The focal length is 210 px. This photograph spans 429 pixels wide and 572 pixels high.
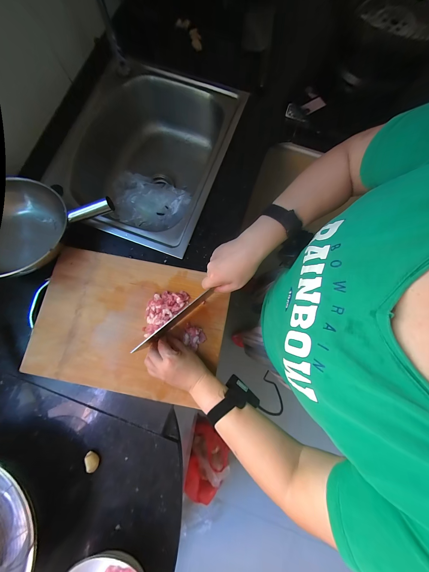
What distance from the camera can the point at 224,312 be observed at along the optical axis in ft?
1.532

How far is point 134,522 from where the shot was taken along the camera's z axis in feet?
1.355

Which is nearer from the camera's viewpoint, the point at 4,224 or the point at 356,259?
the point at 356,259

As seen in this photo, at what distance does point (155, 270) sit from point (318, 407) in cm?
38.7

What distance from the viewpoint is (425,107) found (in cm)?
22.6

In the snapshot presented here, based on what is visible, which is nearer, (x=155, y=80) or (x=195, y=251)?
(x=195, y=251)

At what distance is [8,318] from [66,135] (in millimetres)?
525

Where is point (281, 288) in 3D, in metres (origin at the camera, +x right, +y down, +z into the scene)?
(0.110, 0.005, 0.354)

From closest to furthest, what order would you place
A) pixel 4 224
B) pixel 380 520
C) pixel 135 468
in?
pixel 380 520
pixel 135 468
pixel 4 224

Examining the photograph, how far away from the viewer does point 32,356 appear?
0.446 m

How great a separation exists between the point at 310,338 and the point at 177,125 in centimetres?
81.7

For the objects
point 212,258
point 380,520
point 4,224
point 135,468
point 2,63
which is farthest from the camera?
point 2,63

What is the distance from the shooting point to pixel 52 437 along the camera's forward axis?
1.420 ft

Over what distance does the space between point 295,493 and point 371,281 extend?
0.272m

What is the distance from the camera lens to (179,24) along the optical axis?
2.160 feet

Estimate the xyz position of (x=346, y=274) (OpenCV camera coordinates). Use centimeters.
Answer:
(13.5, -1.1, 22.0)

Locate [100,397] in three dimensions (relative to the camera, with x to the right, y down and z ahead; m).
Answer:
(-0.240, 0.236, 0.452)

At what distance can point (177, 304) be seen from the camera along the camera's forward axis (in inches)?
18.22

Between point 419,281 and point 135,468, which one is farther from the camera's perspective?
point 135,468

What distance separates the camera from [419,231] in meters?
0.180

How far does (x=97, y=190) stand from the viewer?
0.705 metres

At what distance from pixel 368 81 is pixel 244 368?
106.9cm

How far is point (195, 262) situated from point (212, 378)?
0.256 metres
